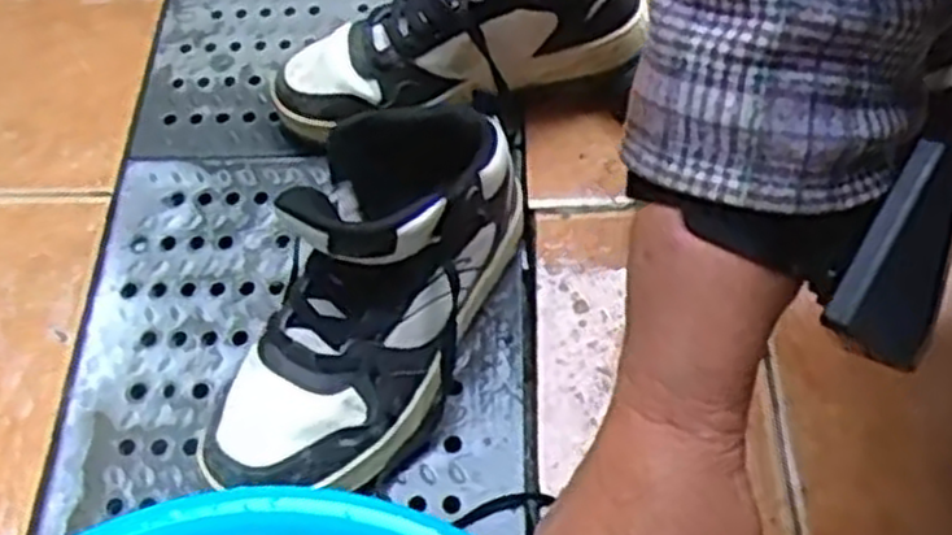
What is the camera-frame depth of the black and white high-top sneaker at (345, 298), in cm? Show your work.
Edges: (435, 105), (318, 487)
True span across the line of sight ≈ 22.1 cm
Span in the image = sqrt((435 - 318)^2 + (487 - 105)^2) = 400 px
Focal length ≈ 990 px
Depth = focal length * true span / span in the image = 990 * 22.1 / 400 = 54.7 cm
